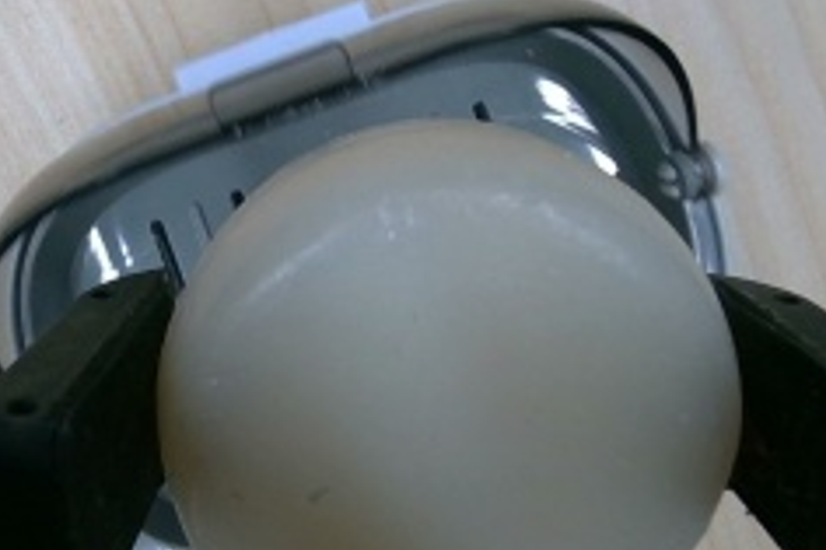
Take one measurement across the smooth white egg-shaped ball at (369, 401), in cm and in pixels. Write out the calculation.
Actual size ≈ 6.2 cm
Opposite edges: (162, 401), (736, 401)
Apparent size = 736 − 162 = 574 px
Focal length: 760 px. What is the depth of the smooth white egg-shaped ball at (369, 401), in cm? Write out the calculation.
Depth = focal length × actual size / apparent size = 760 × 6.2 / 574 = 8.2 cm
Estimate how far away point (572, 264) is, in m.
0.075
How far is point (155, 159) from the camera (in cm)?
14.3
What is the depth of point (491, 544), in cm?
8.2
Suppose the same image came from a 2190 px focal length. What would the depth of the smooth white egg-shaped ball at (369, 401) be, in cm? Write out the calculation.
Depth = focal length × actual size / apparent size = 2190 × 6.2 / 574 = 23.7 cm
